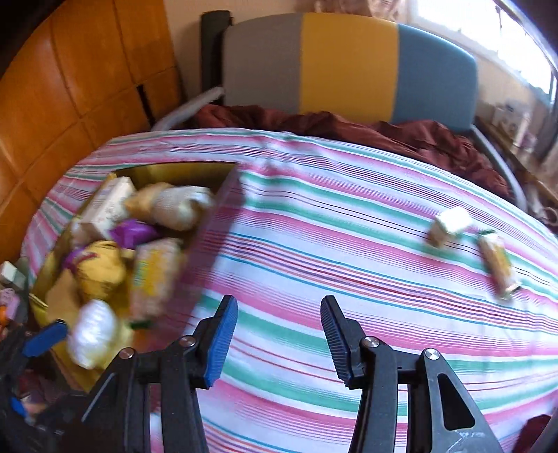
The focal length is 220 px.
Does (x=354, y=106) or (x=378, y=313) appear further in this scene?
(x=354, y=106)

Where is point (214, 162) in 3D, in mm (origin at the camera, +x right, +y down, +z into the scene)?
(-75, -95, 231)

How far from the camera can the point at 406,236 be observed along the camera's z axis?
22.2 centimetres

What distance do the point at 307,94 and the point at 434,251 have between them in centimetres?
78.9

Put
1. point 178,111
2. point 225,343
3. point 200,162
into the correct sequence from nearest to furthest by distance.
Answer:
point 225,343, point 200,162, point 178,111

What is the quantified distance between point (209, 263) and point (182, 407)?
0.148 meters

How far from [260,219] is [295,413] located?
199 mm

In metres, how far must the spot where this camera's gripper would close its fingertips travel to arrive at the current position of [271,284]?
0.064

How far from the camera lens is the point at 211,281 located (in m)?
0.200

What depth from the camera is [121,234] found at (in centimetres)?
20.0

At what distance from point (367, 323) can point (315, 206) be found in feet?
0.473

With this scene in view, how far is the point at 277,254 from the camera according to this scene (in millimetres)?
212

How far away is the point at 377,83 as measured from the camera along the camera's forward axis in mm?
565

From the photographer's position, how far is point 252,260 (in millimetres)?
210

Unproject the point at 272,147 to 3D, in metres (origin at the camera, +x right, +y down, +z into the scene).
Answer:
(-0.009, -0.164, 0.339)

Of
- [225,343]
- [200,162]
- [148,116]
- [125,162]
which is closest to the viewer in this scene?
[225,343]

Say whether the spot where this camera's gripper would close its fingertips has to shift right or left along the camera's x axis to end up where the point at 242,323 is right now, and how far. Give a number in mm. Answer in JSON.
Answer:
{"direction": "left", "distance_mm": 31}

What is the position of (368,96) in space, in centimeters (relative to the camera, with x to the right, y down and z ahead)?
(34.1, -55.9, 62.0)

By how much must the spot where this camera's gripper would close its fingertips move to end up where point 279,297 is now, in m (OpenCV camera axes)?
(0.000, 0.011, 0.056)

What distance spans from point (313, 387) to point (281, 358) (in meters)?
0.035

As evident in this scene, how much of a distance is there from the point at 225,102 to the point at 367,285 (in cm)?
102.1

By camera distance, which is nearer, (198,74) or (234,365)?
(234,365)

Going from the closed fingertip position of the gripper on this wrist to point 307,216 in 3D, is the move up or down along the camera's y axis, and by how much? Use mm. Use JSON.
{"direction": "up", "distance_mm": 67}

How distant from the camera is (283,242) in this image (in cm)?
22.0

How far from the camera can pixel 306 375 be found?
0.471ft

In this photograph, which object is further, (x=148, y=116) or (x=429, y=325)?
(x=148, y=116)

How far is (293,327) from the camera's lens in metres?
0.169
